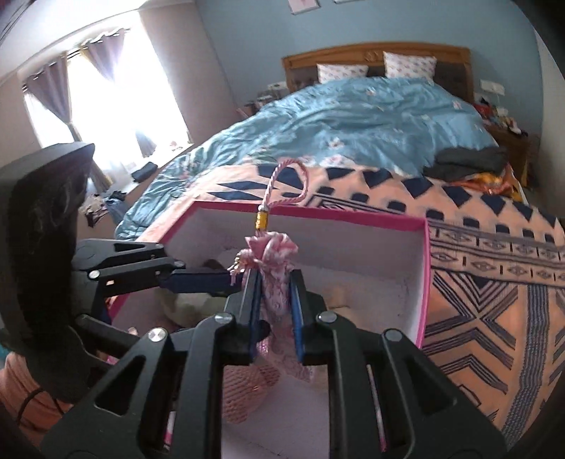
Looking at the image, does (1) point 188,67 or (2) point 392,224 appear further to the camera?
(1) point 188,67

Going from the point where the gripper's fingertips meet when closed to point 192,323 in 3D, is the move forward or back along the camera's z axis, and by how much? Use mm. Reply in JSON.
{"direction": "forward", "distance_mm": 74}

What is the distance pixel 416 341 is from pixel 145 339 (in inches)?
5.52

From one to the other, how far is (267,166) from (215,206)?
1.011 feet

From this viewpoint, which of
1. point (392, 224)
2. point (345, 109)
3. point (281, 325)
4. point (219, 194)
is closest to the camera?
point (281, 325)

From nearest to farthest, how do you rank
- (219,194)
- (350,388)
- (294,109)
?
(350,388) < (219,194) < (294,109)

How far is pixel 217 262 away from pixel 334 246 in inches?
7.11

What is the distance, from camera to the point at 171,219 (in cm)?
51.7

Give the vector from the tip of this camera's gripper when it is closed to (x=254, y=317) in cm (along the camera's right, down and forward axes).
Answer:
(-0.9, 0.2, -4.7)

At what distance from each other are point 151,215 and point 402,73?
1800mm

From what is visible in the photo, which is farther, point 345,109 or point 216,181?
point 345,109

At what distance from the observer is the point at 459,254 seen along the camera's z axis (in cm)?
20.4

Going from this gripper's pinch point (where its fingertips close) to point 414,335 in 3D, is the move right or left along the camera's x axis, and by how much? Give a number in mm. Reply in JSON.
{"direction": "right", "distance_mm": 90}

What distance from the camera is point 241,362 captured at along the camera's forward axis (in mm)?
68

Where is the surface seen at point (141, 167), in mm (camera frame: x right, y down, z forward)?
(-1454, -611, 2016)

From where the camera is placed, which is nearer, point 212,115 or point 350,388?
point 350,388

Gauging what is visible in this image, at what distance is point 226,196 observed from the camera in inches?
19.62

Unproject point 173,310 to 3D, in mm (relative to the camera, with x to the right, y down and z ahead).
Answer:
(-111, 97, 207)

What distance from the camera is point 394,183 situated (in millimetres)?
340

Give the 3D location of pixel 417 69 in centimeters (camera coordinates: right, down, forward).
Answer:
(101.8, -109.3, 100.3)

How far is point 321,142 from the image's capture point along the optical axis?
28.95 inches

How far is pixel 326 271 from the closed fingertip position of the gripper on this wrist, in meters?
0.147

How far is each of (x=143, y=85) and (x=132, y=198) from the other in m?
1.237

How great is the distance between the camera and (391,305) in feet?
0.665

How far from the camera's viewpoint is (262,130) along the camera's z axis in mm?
1181

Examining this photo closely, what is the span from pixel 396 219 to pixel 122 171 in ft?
8.159

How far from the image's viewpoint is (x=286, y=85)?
1927mm
